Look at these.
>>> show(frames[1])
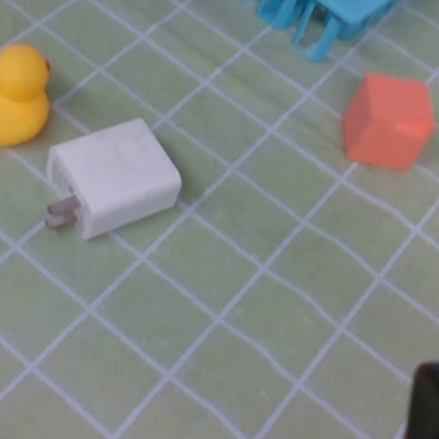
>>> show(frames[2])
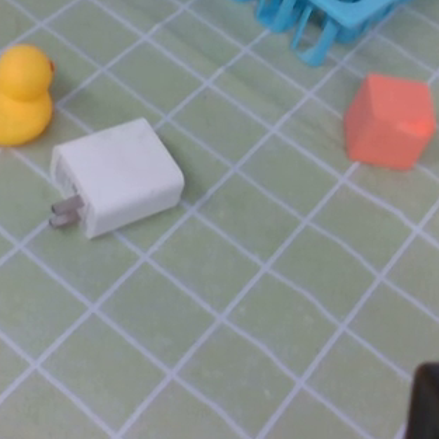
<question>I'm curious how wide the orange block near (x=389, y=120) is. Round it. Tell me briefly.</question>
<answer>Around 5 cm, I'd say.</answer>
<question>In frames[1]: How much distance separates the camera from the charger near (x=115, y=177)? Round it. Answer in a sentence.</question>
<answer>The charger near (x=115, y=177) sits about 42 cm away.</answer>
